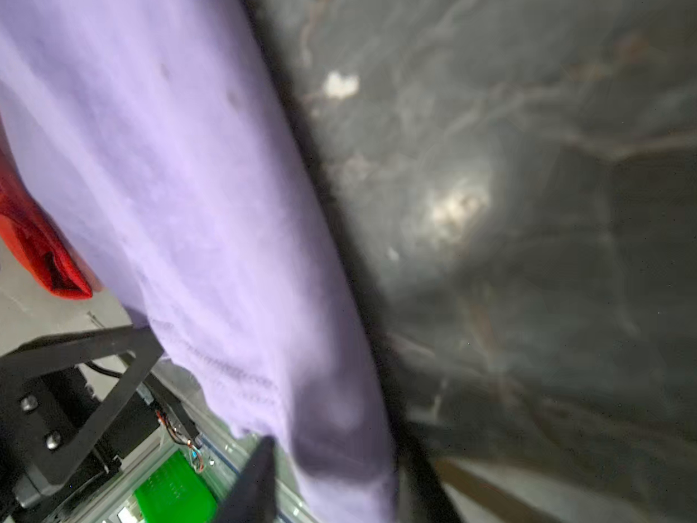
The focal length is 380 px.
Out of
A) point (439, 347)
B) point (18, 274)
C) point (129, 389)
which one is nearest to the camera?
point (439, 347)

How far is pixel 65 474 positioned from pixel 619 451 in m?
0.233

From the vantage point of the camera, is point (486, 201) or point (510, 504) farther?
point (510, 504)

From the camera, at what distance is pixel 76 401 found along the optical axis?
215 millimetres

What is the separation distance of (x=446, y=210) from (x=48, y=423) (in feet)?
0.757

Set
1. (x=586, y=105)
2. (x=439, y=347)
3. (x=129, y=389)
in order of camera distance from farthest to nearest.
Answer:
(x=129, y=389) → (x=439, y=347) → (x=586, y=105)

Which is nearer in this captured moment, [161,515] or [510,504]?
[510,504]

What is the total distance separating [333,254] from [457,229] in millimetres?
25

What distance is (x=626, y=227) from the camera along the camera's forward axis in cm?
3.8

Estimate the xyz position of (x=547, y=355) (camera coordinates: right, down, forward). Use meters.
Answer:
(0.028, 0.012, 0.053)

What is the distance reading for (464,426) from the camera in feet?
0.251

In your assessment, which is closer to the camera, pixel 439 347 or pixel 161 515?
pixel 439 347

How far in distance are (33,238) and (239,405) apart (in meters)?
0.375

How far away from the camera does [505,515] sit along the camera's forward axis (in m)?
0.084

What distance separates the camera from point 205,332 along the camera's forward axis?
0.394 feet

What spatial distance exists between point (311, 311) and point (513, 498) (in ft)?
0.177

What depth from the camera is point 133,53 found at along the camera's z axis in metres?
0.059

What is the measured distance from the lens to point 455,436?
0.264ft

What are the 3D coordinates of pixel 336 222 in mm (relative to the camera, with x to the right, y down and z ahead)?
(-2, -7, 68)

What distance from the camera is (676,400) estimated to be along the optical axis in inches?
1.77

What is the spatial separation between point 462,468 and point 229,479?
0.392 m

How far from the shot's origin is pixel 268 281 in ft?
0.235

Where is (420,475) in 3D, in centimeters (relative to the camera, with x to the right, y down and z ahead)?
(1.5, 4.1, 8.0)
